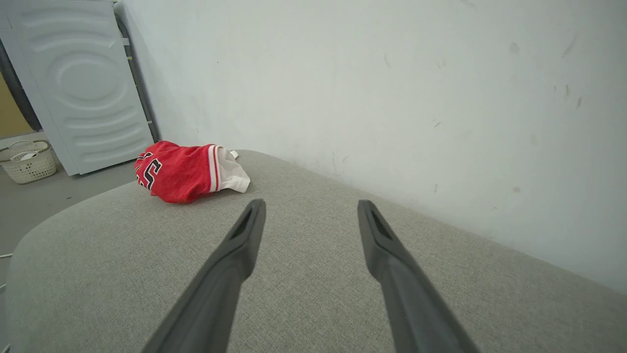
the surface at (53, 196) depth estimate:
1.229 meters.
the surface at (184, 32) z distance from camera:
0.923 meters.
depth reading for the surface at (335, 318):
0.229 meters.
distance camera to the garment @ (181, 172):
0.402 meters.
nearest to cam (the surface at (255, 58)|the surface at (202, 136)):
The surface at (255, 58).
